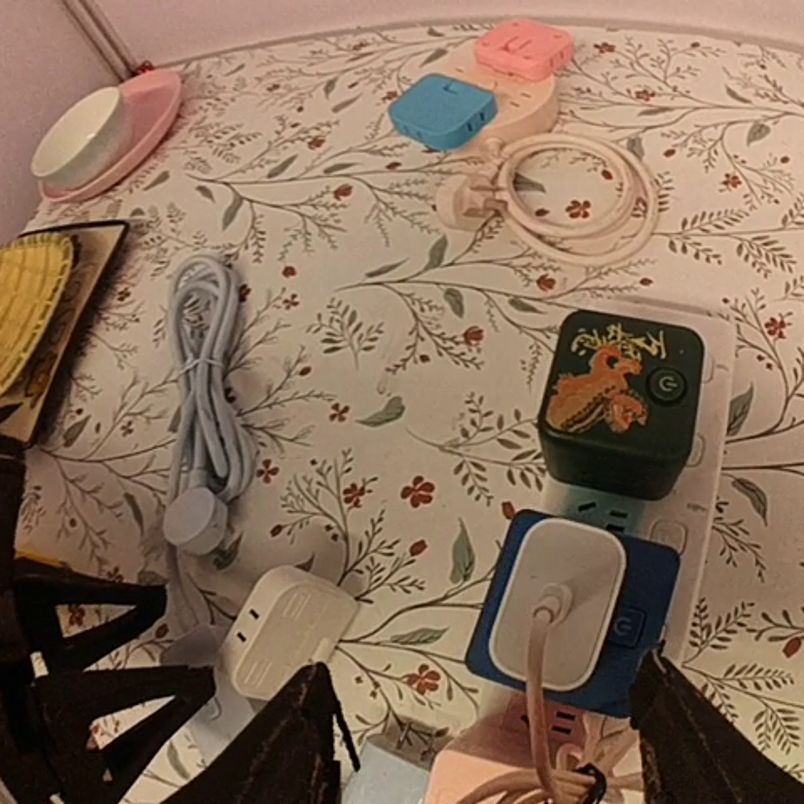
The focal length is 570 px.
Input: If two balls were rolled at equal speed straight from the camera, one to the white adapter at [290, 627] and one to the pink cube socket, which object would be hit first, the pink cube socket or the white adapter?
Output: the white adapter
Input: If this picture were rotated 180 degrees, would the pink cube socket end up to the right or left of the white adapter?
Output: left
Input: Is a leftward move in the image the correct choice for getting from the white adapter to the pink cube socket?
Output: no
Input: In image coordinates where y increases downward, which object has the bigger y value: the pink cube socket or the white adapter?
Output: the white adapter
Input: Tearing strips off a print of this image starting at its top, which of the pink cube socket or the white adapter is torn away first?
Output: the pink cube socket
Input: If a background remover erased everything farther away than the nearer of the pink cube socket and the white adapter, would the pink cube socket survive?
Output: no
